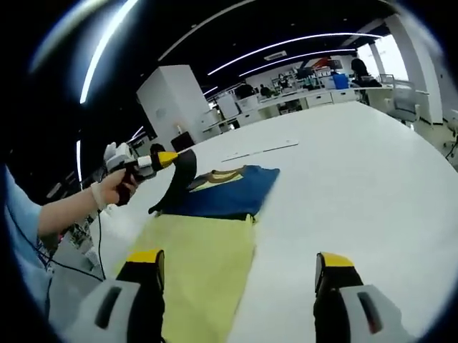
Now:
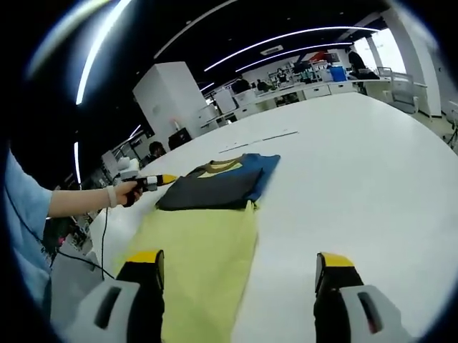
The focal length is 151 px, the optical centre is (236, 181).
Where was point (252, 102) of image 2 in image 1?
[255, 108]
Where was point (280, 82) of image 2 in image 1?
[282, 88]
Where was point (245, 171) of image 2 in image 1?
[246, 184]
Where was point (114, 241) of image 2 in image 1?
[114, 244]
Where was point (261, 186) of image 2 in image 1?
[260, 199]
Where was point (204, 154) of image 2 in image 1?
[205, 162]
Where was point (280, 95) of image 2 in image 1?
[282, 101]
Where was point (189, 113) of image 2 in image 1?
[192, 117]
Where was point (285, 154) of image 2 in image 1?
[285, 167]
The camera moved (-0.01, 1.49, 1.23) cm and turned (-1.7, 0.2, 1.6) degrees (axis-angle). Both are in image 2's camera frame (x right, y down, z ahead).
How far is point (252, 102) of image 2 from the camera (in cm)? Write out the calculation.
Same point in image 1: (255, 108)
Lens distortion: too large to triangulate
Estimated depth ≈ 207.9 cm
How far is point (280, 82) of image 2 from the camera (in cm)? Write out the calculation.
Same point in image 1: (282, 88)
Lens distortion: too large to triangulate
Estimated depth ≈ 430.3 cm
